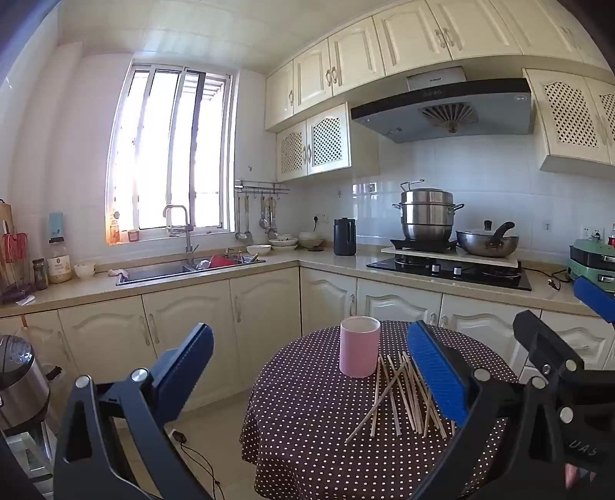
Prompt: Say the depth of the point at (x=297, y=80).
Response: 54.3 inches.

Prompt: Does this frame include the cup?
Response: Yep.

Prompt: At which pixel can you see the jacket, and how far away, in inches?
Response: Jacket not visible.

Prompt: What's the camera's distance to the point at (x=130, y=142)?
Response: 44.5 inches.

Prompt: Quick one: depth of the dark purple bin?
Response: Dark purple bin not found.

